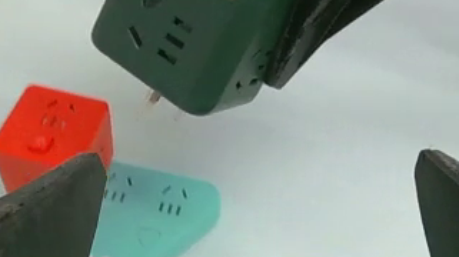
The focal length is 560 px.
### The arm sets a ruler down so it separates the red socket cube @ (53,124) from the teal power strip. Which side of the ruler is the red socket cube @ (53,124) on in the image, left or right?
left

### In the image, which direction should the red socket cube @ (53,124) be nudged to increase its distance from the teal power strip, left or right?
left

